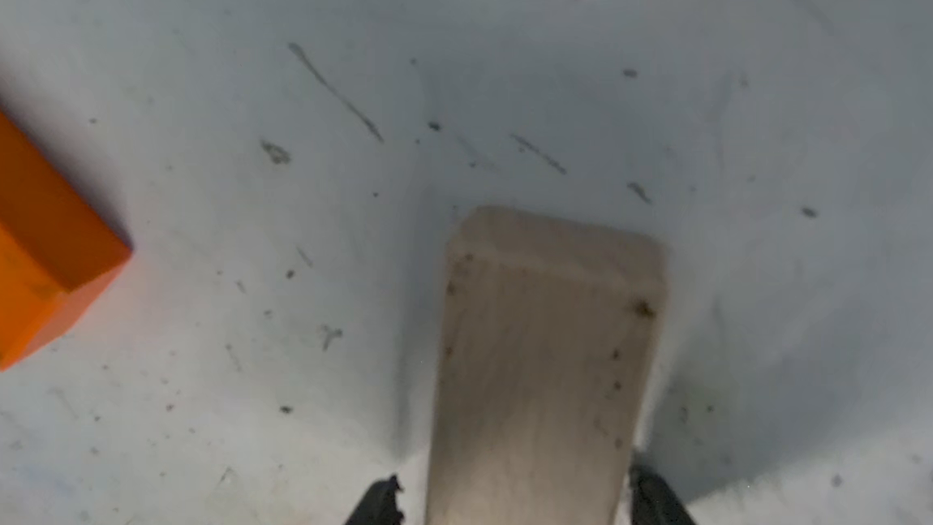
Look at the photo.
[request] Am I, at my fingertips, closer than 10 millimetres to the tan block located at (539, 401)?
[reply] no
